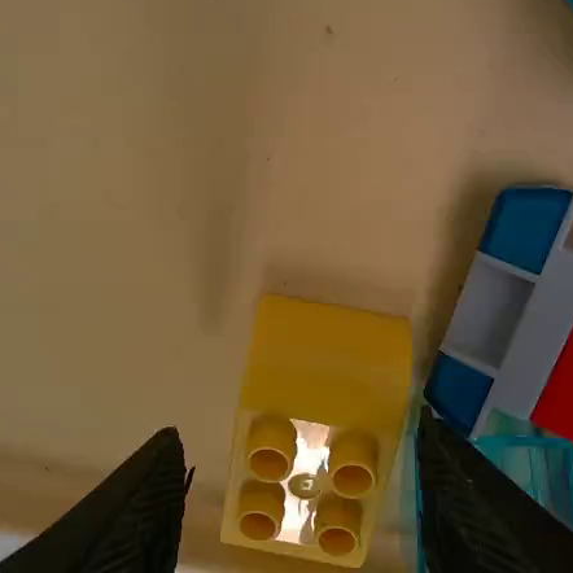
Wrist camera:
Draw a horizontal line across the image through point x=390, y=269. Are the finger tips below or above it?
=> below
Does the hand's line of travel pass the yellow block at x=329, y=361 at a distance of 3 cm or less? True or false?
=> true
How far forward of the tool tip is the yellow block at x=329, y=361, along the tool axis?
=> 1.0 cm
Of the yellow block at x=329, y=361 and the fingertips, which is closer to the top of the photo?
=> the yellow block at x=329, y=361
